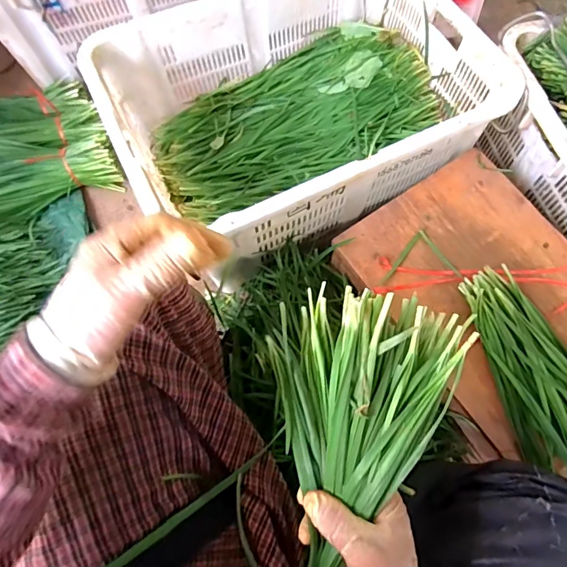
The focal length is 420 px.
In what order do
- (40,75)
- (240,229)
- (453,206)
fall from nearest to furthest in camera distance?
1. (240,229)
2. (453,206)
3. (40,75)

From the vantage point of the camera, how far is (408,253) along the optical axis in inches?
25.25

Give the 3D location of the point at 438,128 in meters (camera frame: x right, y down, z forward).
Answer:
(0.250, -0.250, 0.634)

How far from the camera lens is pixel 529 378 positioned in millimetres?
549

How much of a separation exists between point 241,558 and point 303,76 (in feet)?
2.815

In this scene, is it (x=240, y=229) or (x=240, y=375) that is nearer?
(x=240, y=229)

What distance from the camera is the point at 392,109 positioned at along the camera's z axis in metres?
0.838

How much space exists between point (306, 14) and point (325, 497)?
2.922 ft

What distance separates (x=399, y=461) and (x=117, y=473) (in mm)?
267

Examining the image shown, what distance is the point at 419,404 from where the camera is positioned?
34.6cm

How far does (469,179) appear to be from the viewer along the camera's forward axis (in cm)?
68.3

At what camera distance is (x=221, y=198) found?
787 millimetres

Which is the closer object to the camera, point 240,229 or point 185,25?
point 240,229

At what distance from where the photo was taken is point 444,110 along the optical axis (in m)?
0.838

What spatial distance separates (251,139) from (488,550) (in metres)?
0.753

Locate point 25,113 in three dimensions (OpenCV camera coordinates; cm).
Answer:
(-61.7, -41.5, 103.4)

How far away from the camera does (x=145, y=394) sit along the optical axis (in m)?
0.436

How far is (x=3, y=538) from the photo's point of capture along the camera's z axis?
11.86 inches

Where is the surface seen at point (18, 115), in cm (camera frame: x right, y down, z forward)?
(-63.0, -40.5, 102.8)

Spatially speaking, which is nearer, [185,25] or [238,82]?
[185,25]

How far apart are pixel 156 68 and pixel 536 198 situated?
0.773 metres

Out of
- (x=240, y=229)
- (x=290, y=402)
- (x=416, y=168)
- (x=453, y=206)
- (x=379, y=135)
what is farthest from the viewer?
(x=379, y=135)

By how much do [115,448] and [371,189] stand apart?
0.558 metres
